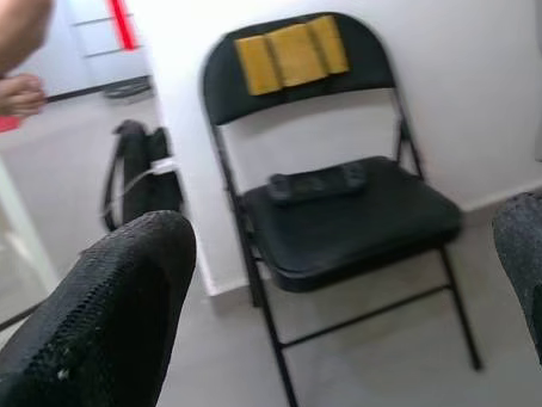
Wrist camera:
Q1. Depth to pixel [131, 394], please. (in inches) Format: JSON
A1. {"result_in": 3.0}

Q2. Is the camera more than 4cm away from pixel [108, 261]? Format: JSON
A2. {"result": true}

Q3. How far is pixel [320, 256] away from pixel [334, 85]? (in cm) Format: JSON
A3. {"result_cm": 36.8}

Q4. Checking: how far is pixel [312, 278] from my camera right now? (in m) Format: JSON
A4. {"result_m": 0.823}

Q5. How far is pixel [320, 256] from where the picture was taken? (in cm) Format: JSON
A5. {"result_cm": 83.5}

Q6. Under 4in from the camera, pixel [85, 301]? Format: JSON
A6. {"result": true}

